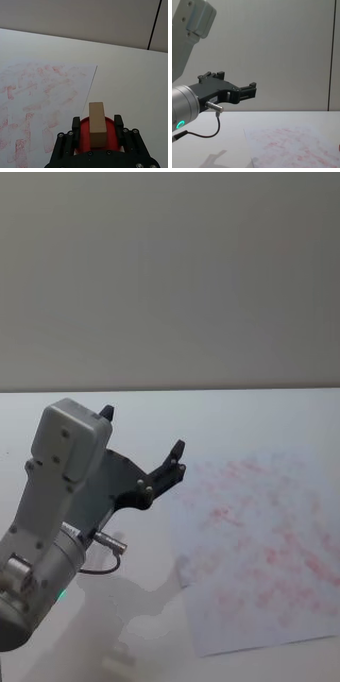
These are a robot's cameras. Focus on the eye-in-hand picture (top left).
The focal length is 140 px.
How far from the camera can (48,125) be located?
0.681 ft

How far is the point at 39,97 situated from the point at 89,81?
0.099 m

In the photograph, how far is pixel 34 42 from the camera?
42.8 cm

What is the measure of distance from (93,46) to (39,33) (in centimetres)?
20.5

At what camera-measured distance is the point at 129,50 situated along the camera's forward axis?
0.378m

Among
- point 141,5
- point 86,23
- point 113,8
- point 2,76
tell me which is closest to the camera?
point 2,76

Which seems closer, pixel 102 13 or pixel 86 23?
pixel 102 13

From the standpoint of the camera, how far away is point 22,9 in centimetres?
45.3

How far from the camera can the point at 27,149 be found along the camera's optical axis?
0.181 m

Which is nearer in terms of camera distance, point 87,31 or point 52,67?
point 52,67

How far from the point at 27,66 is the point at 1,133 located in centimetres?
16.9

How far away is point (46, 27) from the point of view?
46.3cm

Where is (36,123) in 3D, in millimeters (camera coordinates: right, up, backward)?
(-69, -58, -210)

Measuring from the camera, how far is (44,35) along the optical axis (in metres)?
0.467

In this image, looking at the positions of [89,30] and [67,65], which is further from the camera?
[89,30]

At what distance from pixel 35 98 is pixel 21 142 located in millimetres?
80

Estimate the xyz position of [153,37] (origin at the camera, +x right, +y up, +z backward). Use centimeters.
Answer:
(18.3, 12.4, -36.2)

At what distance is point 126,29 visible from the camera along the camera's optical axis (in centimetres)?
37.6

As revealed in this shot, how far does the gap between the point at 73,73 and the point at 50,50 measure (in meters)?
0.125

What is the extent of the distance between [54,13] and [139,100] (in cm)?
35.1

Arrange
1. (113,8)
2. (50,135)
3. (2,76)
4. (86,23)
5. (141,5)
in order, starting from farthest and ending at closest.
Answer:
(86,23) → (113,8) → (141,5) → (2,76) → (50,135)

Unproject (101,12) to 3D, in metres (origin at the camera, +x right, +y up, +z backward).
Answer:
(0.046, 0.190, -0.373)

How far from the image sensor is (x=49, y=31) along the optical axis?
0.467m
